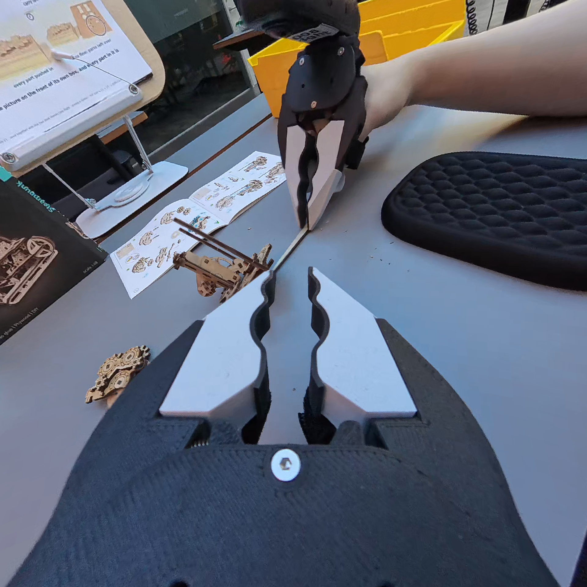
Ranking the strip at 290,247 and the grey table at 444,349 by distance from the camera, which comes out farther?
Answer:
The strip is further.
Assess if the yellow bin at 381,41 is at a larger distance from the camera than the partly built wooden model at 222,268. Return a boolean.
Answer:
True
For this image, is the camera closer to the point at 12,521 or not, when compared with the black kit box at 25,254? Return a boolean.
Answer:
True
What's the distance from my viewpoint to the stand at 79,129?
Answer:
Roughly 35.3 centimetres from the viewpoint.
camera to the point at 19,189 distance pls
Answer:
I'd estimate 28.5 centimetres.
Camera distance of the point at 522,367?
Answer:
Close to 14.7 centimetres.
